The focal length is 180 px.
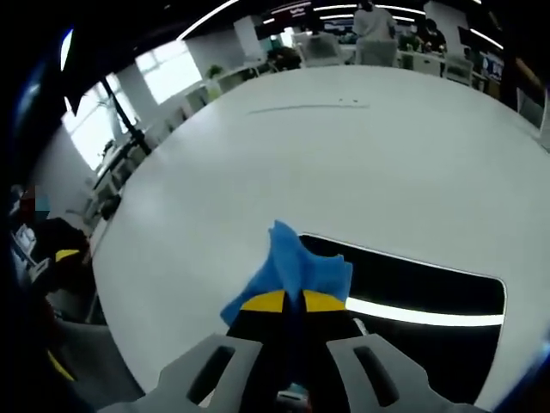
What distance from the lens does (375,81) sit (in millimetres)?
403

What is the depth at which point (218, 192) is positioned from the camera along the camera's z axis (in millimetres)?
244

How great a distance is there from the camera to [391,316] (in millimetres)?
98

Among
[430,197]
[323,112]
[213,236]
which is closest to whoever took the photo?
[430,197]

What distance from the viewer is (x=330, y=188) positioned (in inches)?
7.54

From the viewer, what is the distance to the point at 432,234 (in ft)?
0.411

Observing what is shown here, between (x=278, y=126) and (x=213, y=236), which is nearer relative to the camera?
(x=213, y=236)

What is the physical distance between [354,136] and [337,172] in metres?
0.085

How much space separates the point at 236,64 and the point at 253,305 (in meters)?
6.657

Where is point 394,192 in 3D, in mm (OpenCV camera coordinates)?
(115, -19, 165)

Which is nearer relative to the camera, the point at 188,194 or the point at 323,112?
the point at 188,194

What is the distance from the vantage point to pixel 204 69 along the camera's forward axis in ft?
12.308

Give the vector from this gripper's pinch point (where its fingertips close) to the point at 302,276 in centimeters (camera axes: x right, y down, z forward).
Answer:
(0.0, -1.2, -1.4)

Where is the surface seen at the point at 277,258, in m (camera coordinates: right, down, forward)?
(-0.005, 0.033, 0.123)

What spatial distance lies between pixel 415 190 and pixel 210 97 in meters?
4.265

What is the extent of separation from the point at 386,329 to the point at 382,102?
0.398 meters

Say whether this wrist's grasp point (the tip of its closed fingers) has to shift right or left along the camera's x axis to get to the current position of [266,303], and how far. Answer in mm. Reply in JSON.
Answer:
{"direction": "left", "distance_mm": 21}

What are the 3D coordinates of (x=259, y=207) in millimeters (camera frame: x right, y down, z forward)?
(-28, -3, 203)

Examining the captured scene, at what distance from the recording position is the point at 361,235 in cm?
15.0

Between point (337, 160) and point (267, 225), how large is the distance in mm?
119

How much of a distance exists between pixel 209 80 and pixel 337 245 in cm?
444.8

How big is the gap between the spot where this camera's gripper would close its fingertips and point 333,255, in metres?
0.037

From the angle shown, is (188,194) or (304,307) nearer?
(304,307)

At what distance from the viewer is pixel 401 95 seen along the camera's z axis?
0.310 meters

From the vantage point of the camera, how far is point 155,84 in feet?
9.460

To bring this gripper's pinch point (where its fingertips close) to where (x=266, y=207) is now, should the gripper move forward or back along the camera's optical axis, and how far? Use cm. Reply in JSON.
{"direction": "forward", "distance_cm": 7.3}

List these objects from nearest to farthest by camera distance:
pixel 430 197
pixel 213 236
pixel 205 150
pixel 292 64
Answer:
pixel 430 197 → pixel 213 236 → pixel 205 150 → pixel 292 64
